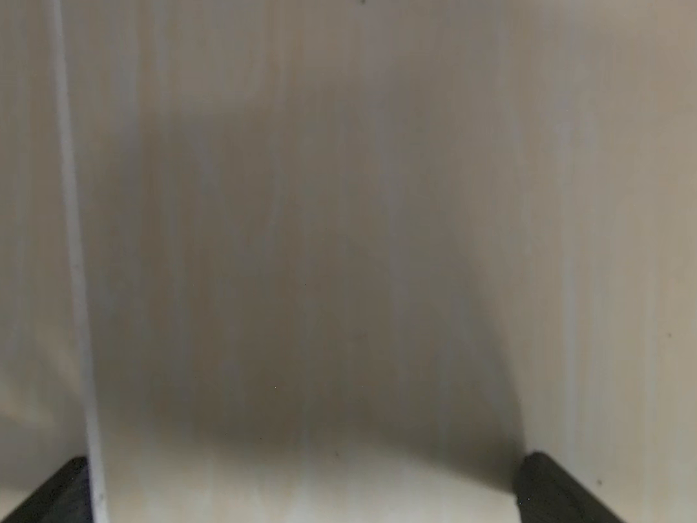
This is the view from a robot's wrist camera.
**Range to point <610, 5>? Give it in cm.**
9.1

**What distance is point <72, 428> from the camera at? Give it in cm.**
9.1

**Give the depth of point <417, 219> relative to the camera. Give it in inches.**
3.7

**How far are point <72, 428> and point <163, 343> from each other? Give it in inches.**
1.0

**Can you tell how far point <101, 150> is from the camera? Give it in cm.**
8.4

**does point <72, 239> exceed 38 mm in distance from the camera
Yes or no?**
yes

